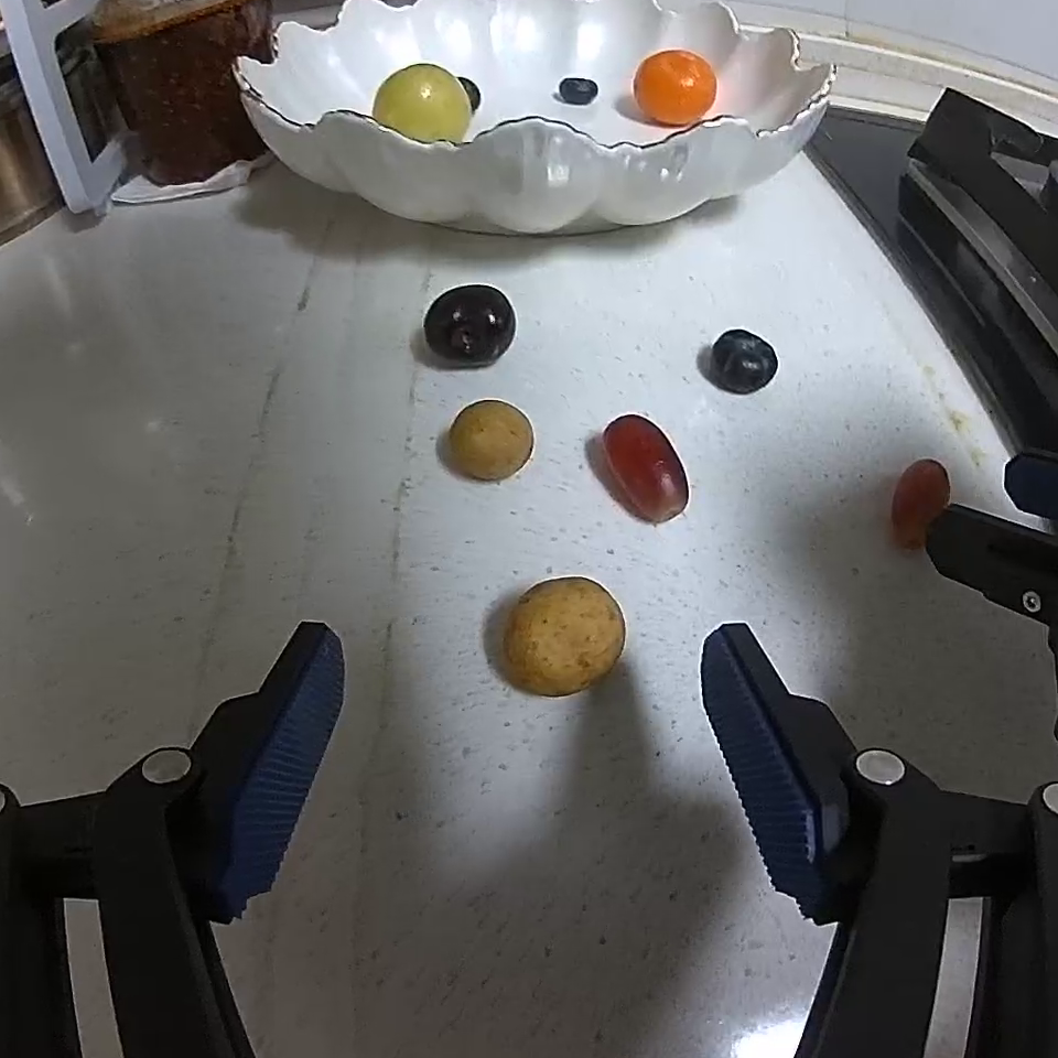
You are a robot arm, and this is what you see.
### If a horizontal line swept down the image from its top edge, which would it touch first, the tan round fruit @ 564,634 or the dark cherry @ 468,325?
(A) the tan round fruit (B) the dark cherry
(B)

### Suppose both were swapped for identical balls at the same spots. Which ball would appear larger, the yellow-green fruit @ 421,103 or the tan round fruit @ 564,634?
(A) the yellow-green fruit (B) the tan round fruit
(B)

### Towing the tan round fruit @ 564,634 and the blueberry away from the lens together, is the blueberry the trailing one?
(A) no (B) yes
(A)

### Turning the photo upside down by flipping it top to bottom, on which side would the blueberry appear, left or right?
(A) left (B) right
(B)

### Using the usual image convention with the origin at the top-left corner, which has a smaller row index: the jar or the tan round fruit @ 564,634?
(A) the jar (B) the tan round fruit
(A)

### Suppose the tan round fruit @ 564,634 is dragged straight away from the blueberry. Which way does it move in the camera's view, right or left?
(A) right (B) left
(B)

